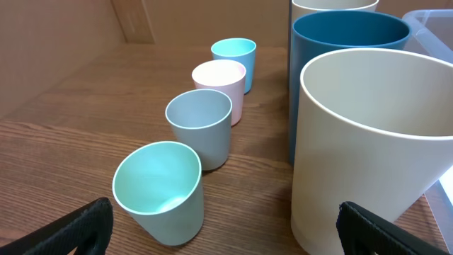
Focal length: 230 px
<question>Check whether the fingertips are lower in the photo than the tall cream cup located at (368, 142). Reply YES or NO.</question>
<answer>YES.</answer>
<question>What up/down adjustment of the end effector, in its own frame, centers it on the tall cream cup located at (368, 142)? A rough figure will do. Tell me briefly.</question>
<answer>Shift 23 mm up.</answer>
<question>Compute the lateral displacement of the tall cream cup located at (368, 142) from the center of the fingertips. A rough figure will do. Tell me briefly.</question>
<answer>It comes to 61 mm to the right.</answer>
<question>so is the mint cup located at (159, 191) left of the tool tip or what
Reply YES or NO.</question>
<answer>YES</answer>
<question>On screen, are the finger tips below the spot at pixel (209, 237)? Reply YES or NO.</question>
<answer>NO.</answer>
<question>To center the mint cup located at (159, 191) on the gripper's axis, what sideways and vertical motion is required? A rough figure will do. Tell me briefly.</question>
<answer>Shift 73 mm to the left and 99 mm down.</answer>
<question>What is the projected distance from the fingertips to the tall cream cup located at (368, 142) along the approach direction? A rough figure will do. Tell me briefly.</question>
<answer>About 15 mm along the axis.</answer>
